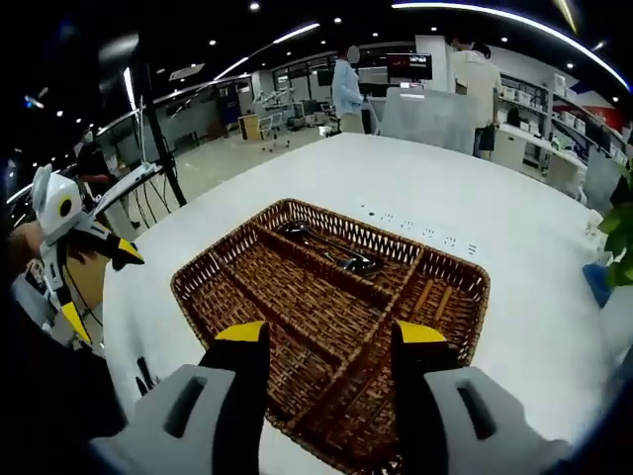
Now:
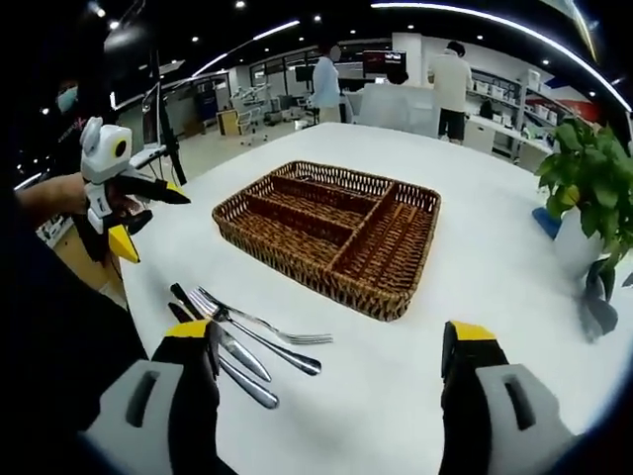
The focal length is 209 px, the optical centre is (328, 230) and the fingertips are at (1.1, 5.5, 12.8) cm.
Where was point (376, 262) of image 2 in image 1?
[374, 393]
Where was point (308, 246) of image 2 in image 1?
[281, 354]
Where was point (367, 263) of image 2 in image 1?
[360, 394]
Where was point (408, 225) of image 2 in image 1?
[437, 321]
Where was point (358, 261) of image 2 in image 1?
[348, 391]
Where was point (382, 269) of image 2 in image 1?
[381, 405]
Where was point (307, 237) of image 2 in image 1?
[283, 336]
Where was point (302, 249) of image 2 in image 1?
[273, 357]
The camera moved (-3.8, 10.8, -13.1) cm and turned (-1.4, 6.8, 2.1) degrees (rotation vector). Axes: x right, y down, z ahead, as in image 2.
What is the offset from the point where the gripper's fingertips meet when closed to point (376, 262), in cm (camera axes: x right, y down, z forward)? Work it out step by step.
Same point in image 1: (374, 393)
Lens distortion: too large to triangulate
Depth ≈ 29.1 cm
Right of the camera ≈ 6.9 cm
Down from the camera ≈ 4.6 cm
Offset = (right, down, depth) - fingertips = (6.9, 4.6, 29.1) - (1.1, 5.5, 12.8) = (5.8, -0.9, 16.3) cm
Between the fingers? no
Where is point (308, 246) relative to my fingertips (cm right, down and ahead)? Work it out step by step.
Same point in image 1: (281, 354)
Lens distortion: too large to triangulate
Depth ≈ 32.5 cm
Right of the camera = (x - centre x) * depth / focal length = (308 - 328) * 32.5 / 209 = -3.1 cm
Down from the camera = (y - centre y) * depth / focal length = (246 - 230) * 32.5 / 209 = 2.5 cm
Offset = (right, down, depth) - fingertips = (-3.1, 2.5, 32.5) - (1.1, 5.5, 12.8) = (-4.2, -3.0, 19.7) cm
Between the fingers? no
